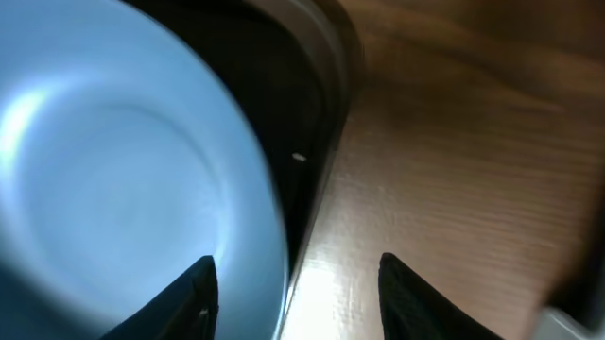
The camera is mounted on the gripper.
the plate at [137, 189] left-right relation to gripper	left
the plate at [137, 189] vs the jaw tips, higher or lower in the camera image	higher
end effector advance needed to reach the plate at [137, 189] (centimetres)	7.3
